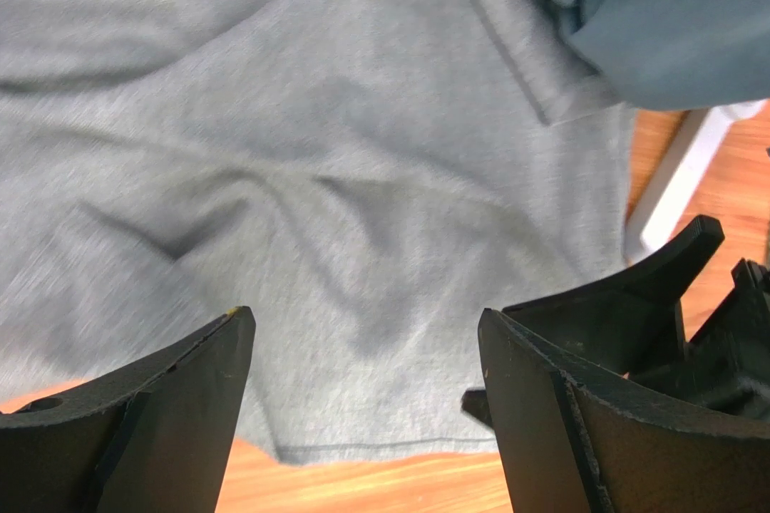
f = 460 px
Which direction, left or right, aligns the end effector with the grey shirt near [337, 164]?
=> left
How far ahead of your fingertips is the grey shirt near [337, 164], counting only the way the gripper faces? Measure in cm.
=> about 14.2cm
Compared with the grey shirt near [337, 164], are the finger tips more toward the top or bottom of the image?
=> bottom
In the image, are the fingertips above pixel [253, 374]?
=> yes
